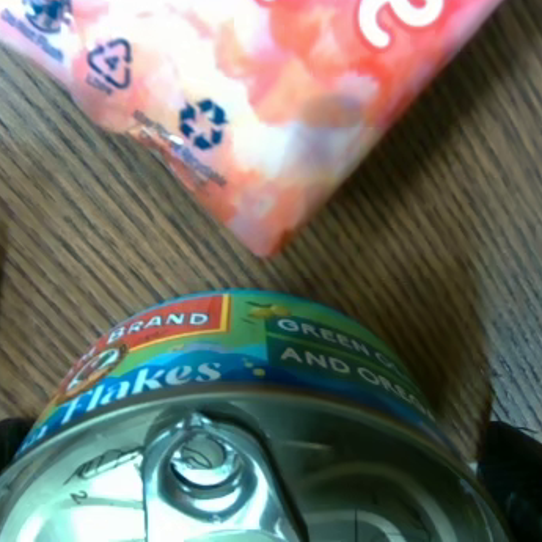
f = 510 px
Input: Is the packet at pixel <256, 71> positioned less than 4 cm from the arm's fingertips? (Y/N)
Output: N
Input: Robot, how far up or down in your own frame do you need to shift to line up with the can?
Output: up: 2.6 cm
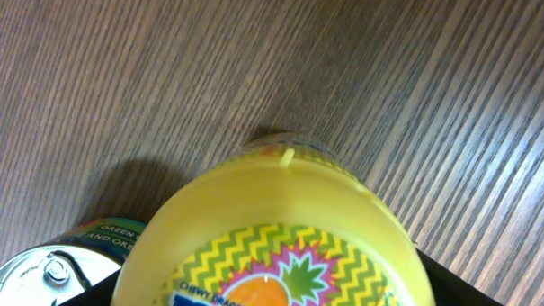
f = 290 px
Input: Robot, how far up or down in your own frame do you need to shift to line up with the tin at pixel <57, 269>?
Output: down: 2.2 cm
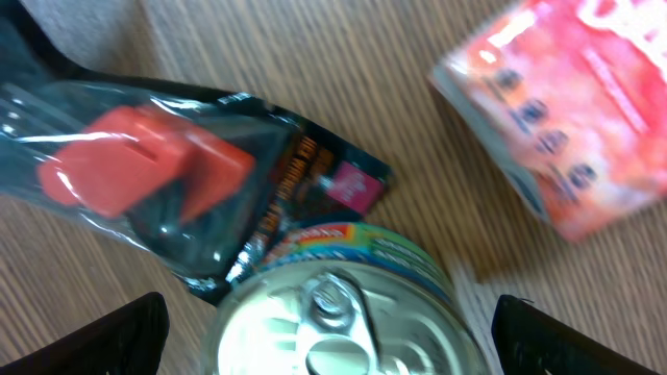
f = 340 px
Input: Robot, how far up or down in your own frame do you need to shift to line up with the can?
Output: up: 1.5 cm
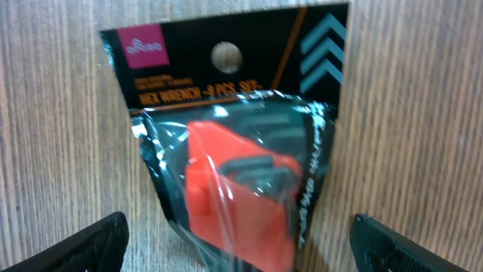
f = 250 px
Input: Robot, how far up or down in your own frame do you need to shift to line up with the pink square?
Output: up: 6.7 cm
